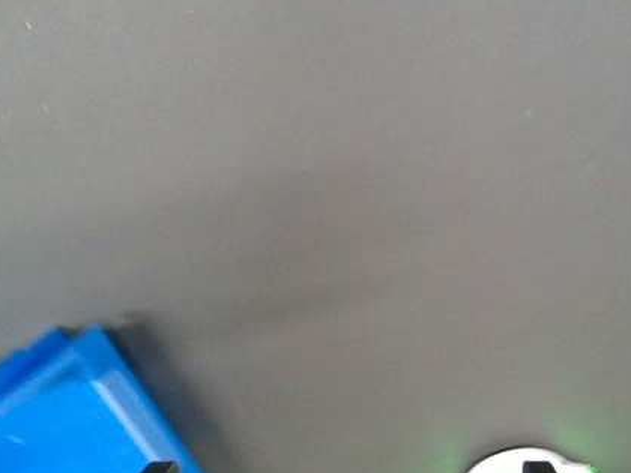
> Along the viewing direction, how far away is the bin at 14,442?
72.7 cm.
> How far do you reckon the bin at 14,442 is from the surface at 463,105?
65.3 cm.
> Estimate the camera's range to the surface at 475,242.
59.8 cm.
> Measure the surface at 576,192 to the surface at 592,427, straight line.
32.1 cm.
